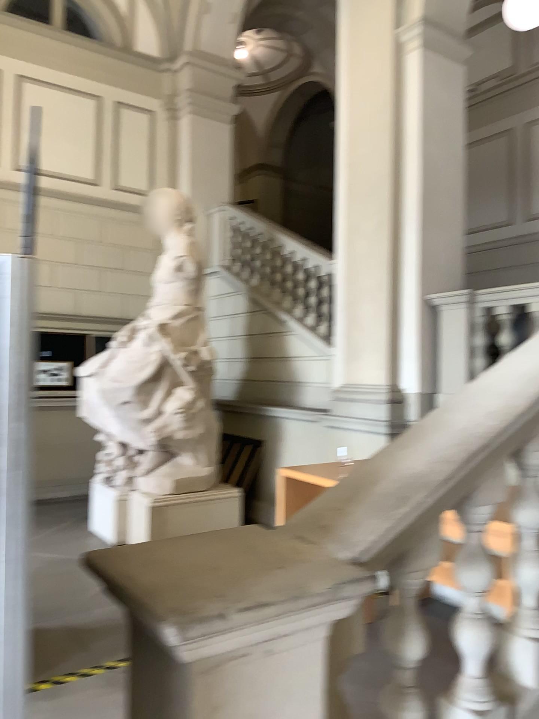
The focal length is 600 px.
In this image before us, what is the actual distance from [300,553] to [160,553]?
293 millimetres

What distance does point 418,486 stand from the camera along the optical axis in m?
1.42

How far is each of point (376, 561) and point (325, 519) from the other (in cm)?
15

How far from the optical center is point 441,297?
190 inches

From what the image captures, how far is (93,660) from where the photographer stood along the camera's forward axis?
11.2 ft

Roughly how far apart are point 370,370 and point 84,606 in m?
2.75

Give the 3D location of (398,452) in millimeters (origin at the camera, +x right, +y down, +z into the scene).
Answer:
(348, 268, 1599)

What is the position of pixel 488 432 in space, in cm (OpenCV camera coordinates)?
(56, 21, 152)

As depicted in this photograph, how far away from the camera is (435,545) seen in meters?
1.47

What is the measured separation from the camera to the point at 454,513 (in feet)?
5.11

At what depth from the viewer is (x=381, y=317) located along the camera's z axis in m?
4.97

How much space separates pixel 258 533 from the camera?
4.56 feet

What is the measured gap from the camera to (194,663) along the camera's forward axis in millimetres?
1022

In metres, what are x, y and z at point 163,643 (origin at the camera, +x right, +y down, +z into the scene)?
(-0.17, 0.47, 0.97)

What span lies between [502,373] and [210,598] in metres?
1.22

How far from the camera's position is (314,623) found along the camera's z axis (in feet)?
3.70
